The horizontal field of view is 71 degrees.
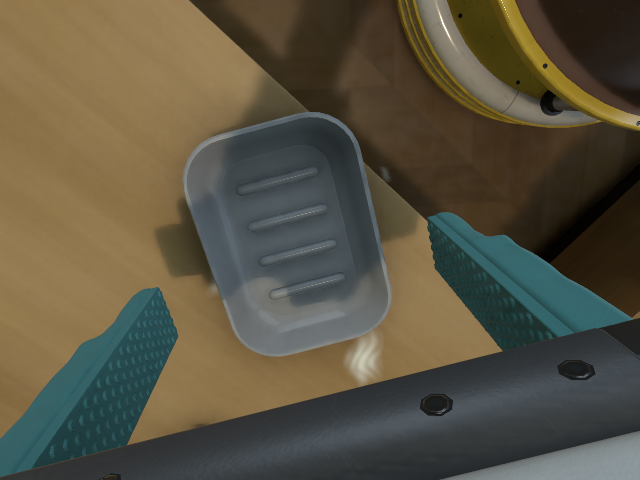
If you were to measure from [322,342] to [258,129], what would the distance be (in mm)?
119

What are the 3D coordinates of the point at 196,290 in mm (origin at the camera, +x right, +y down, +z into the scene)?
(-72, 29, 260)

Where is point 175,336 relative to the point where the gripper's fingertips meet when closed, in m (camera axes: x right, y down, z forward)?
(-0.051, 0.024, 0.001)

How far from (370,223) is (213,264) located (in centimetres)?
8.3

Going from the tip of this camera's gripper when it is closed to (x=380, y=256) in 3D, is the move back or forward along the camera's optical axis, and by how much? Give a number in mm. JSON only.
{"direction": "forward", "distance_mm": 50}

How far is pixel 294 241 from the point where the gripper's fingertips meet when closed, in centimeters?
6.6

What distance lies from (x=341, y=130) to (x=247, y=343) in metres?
0.124

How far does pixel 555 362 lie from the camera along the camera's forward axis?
0.221 ft

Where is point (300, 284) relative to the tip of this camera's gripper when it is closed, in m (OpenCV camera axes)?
(-0.003, 0.010, 0.069)

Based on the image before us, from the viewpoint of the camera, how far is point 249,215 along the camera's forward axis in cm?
24.3

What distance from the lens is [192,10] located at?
21.7 cm

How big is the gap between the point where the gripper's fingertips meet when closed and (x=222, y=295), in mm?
68

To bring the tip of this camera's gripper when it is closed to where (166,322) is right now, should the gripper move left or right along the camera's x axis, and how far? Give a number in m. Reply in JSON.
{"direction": "left", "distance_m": 0.053}

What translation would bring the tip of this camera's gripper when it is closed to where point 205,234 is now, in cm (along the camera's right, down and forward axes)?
(-4.9, -1.8, 4.2)

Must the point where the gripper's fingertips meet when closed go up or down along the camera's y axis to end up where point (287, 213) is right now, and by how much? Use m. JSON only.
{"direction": "up", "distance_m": 0.030}

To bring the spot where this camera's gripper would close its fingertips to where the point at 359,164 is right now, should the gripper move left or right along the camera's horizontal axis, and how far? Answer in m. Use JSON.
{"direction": "right", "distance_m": 0.028}

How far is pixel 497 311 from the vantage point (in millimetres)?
123

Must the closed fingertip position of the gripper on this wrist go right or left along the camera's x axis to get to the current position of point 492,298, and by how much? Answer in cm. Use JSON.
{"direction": "right", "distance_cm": 5.6}

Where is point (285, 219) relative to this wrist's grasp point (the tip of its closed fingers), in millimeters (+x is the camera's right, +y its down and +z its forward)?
(-10, -27, 56)

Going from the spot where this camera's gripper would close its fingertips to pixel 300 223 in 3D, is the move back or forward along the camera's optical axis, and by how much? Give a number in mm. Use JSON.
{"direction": "forward", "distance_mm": 61}
